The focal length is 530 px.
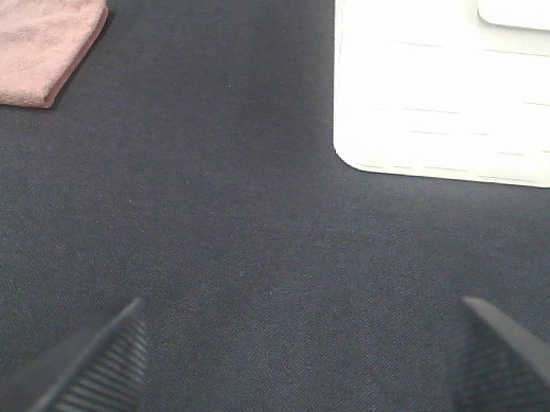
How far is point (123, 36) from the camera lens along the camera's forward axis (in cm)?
55.9

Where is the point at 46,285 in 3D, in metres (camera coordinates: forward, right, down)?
(0.379, -0.158, 0.055)

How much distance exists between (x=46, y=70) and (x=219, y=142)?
0.586 feet

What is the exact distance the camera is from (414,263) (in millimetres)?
401

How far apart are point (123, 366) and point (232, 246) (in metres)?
0.299

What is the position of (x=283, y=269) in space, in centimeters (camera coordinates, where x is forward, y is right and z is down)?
(39.3, 0.6, 4.7)

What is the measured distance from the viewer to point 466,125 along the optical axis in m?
0.389

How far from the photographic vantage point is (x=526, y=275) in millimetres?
396

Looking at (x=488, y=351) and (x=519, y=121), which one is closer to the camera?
(x=488, y=351)

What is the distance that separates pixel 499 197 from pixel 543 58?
0.144 meters

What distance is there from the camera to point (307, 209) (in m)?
0.430

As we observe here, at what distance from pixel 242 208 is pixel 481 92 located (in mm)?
199

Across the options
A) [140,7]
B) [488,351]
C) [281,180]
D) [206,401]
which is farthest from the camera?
[140,7]

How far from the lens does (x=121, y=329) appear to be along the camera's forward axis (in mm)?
104

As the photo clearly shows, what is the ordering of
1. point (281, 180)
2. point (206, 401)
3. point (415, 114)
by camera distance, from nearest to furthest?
1. point (206, 401)
2. point (415, 114)
3. point (281, 180)

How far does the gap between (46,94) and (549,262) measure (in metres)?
0.446

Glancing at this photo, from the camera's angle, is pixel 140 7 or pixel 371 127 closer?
pixel 371 127

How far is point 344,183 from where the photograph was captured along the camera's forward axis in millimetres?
449

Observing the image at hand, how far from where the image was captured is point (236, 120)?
491 mm

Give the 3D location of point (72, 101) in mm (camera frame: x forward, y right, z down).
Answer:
(496, -185, -96)

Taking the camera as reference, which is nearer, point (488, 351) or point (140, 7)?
point (488, 351)

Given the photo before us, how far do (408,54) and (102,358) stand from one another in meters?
0.300

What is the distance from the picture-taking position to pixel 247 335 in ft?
1.184
